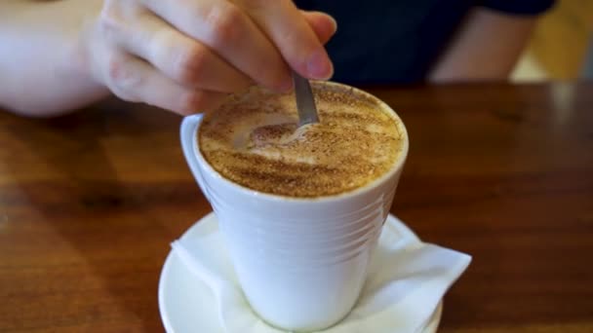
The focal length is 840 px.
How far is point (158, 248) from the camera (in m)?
0.425
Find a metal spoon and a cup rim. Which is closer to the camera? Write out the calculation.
Metal spoon: at (304, 100), depth ≈ 36.9 cm
Cup rim: at (320, 198), depth ≈ 32.6 cm
Compare the depths: 32.6 < 36.9
Closer: cup rim
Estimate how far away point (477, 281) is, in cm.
41.4
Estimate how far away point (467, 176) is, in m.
0.481
